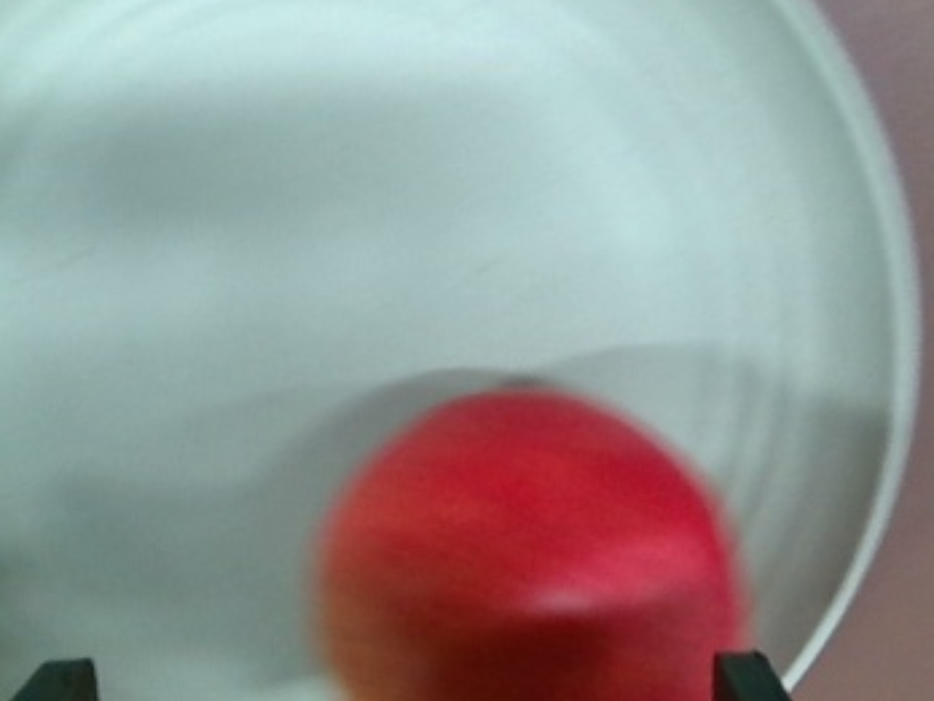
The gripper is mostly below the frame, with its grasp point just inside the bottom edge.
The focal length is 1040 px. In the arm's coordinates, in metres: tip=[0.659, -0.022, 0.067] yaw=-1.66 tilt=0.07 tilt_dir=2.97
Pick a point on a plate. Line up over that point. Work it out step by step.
Plate: pixel (288, 98)
Spot straight below the gripper: (407, 675)
Offset right in the image ≈ -0.025 m
Offset up in the image ≈ 0.090 m
Image right, in the arm's axes = (cos(yaw), sin(yaw)) = (cos(-1.66), sin(-1.66)) = (-0.089, -0.996)
Image up, in the arm's axes = (-sin(yaw), cos(yaw)) = (0.996, -0.089)
Move = offset right * image right + offset up * image up = -0.025 * (-0.089, -0.996) + 0.090 * (0.996, -0.089) = (0.092, 0.017) m
Target = tip + move = (0.659, -0.022) + (0.092, 0.017) = (0.751, -0.005) m
Length of the move = sqrt(0.092^2 + 0.017^2) = 0.094 m
Lined up before the move (within 0.02 m)? 0.094 >= 0.02, so no
